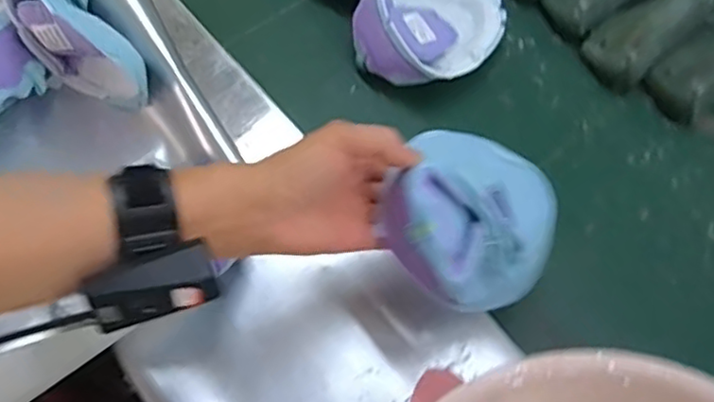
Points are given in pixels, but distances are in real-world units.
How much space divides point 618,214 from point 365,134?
0.31 meters

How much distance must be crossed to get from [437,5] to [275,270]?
34.7cm

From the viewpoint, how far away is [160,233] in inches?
14.78

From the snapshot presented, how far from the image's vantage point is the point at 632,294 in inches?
22.31

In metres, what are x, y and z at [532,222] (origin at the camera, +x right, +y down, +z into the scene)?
(0.128, 0.016, 0.473)

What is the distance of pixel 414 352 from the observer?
0.51 metres

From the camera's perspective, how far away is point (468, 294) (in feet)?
1.45

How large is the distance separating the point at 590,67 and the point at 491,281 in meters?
0.35

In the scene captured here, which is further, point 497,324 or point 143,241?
point 497,324

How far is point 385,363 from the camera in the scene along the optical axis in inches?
20.15

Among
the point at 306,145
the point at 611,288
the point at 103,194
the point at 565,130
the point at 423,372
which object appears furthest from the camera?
the point at 565,130

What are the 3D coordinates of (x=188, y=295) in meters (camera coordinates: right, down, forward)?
(-0.090, 0.051, 0.351)

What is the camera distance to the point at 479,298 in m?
0.45

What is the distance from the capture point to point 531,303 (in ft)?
1.85

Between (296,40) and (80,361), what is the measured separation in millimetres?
385

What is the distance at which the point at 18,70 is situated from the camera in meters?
0.60

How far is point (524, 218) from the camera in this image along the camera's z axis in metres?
0.47

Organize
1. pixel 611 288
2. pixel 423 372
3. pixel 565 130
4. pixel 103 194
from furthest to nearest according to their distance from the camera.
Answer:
pixel 565 130 → pixel 611 288 → pixel 423 372 → pixel 103 194

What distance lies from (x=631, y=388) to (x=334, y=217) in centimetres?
21.2

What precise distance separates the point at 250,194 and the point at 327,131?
0.205 ft

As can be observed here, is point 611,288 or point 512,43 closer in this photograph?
point 611,288

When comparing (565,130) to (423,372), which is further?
(565,130)

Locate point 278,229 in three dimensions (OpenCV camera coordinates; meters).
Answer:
(-0.050, 0.018, 0.414)
